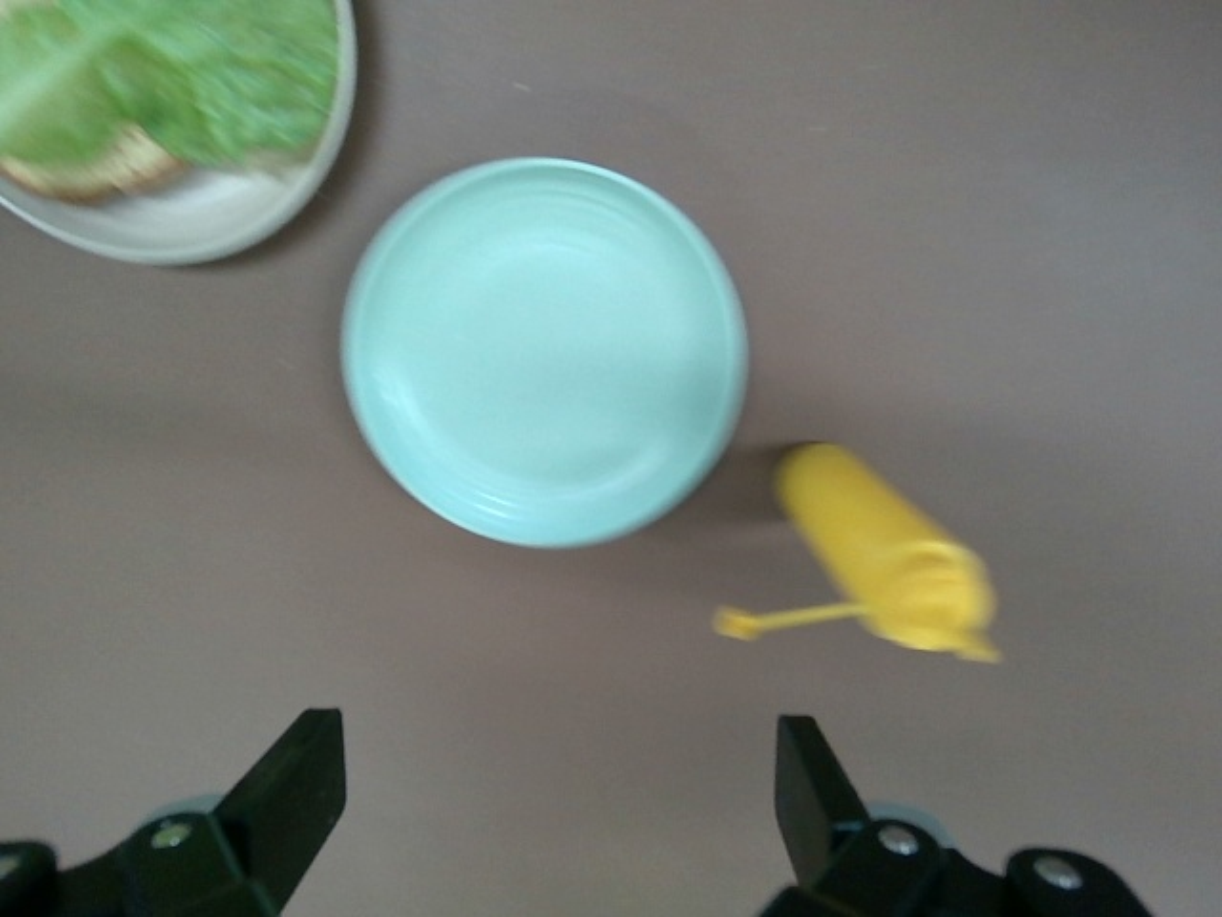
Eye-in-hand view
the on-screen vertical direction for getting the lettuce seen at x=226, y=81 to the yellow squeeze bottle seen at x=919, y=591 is down
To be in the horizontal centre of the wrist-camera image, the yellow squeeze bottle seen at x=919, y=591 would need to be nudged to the left.
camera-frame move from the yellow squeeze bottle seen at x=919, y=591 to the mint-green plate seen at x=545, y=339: 6 in left, 5 in up and 4 in forward
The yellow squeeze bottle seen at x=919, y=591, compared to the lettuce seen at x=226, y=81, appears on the right side in the image.
